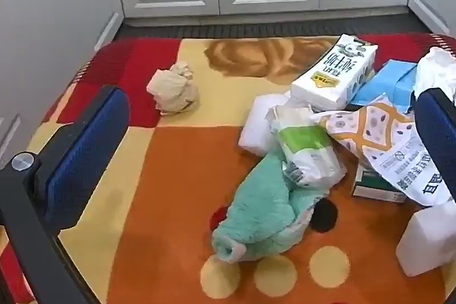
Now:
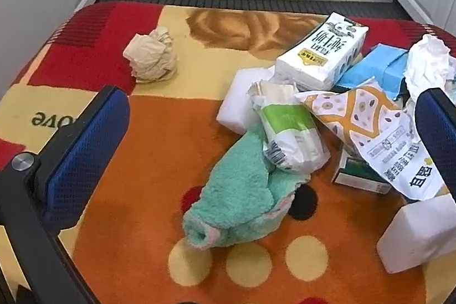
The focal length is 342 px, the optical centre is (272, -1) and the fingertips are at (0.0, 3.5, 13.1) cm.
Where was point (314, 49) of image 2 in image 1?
[326, 71]
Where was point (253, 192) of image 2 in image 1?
[276, 208]
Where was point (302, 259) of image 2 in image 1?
[326, 268]
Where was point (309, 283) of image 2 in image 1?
[333, 289]
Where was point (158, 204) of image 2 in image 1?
[189, 225]
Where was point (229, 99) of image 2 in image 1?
[249, 125]
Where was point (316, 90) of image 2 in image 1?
[330, 110]
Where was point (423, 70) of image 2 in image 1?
[432, 82]
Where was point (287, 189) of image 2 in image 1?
[307, 203]
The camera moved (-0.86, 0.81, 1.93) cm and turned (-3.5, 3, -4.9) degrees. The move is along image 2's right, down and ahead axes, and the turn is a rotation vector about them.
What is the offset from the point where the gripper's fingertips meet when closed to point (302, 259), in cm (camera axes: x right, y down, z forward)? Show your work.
In image 1: (326, 268)
Lens distortion: too large to triangulate
Depth ≈ 18.7 cm
Right of the camera ≈ 2.1 cm
Down from the camera ≈ 18.1 cm
From the fingertips = (right, down, depth) - fingertips = (2.1, 18.1, 18.7) - (0.0, 3.5, 13.1) = (2.1, 14.6, 5.6) cm
If I closed now, would that point be between the fingertips? no
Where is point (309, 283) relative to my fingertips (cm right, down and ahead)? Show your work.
In image 1: (333, 289)
Lens distortion: too large to triangulate
Depth ≈ 17.0 cm
Right of the camera ≈ 2.5 cm
Down from the camera ≈ 19.1 cm
From the fingertips = (right, down, depth) - fingertips = (2.5, 19.1, 17.0) - (0.0, 3.5, 13.1) = (2.5, 15.6, 3.9) cm
If I closed now, would that point be between the fingertips? no
